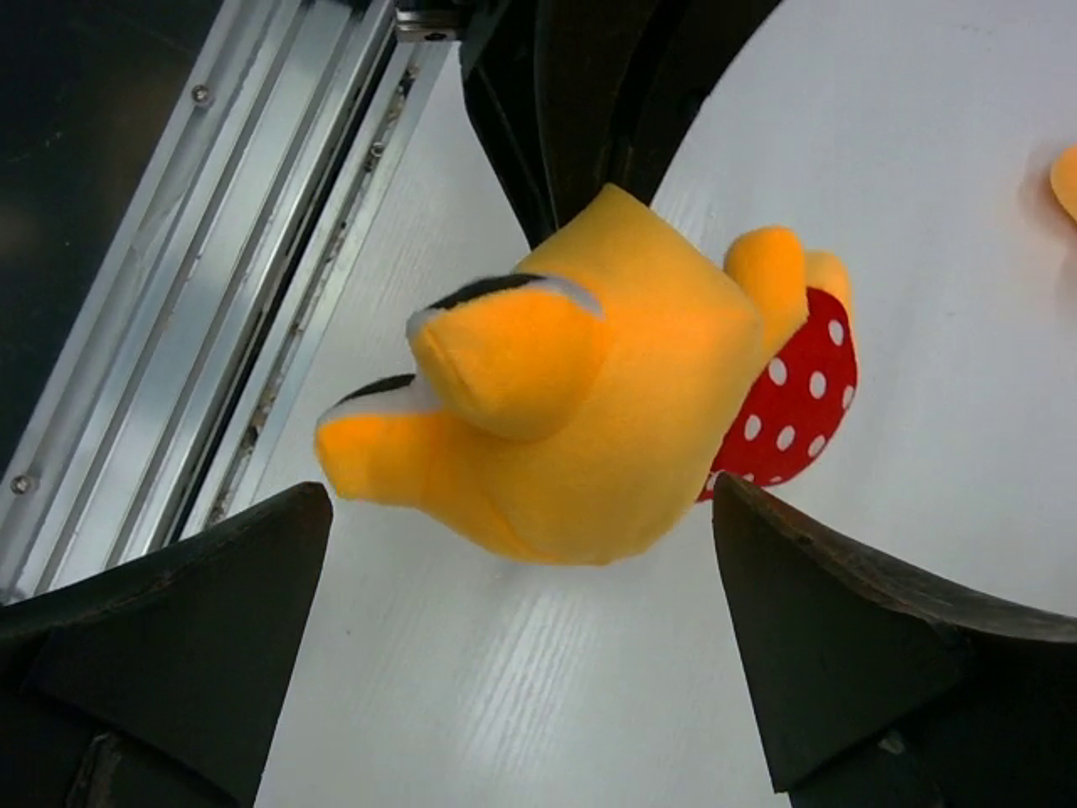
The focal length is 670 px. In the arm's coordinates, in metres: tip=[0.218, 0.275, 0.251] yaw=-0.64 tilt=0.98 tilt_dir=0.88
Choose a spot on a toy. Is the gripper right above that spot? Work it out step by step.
Toy: pixel (574, 396)
Going straight down, the gripper lands at: (518, 494)
Offset right in the image ≈ 0.011 m
Offset up in the image ≈ 0.020 m
Image right, in the arm's axes = (cos(yaw), sin(yaw)) = (cos(-0.64), sin(-0.64)) = (0.802, -0.597)
Image up, in the arm's axes = (-sin(yaw), cos(yaw)) = (0.597, 0.802)
Move = offset right × image right + offset up × image up = 0.011 × (0.802, -0.597) + 0.020 × (0.597, 0.802) = (0.021, 0.009) m
Goal = tip + move = (0.218, 0.275) + (0.021, 0.009) = (0.239, 0.284) m
Distance to move = √(0.021² + 0.009²) = 0.023 m
Lined up (within 0.02 m)? 0.023 ≥ 0.02, so no
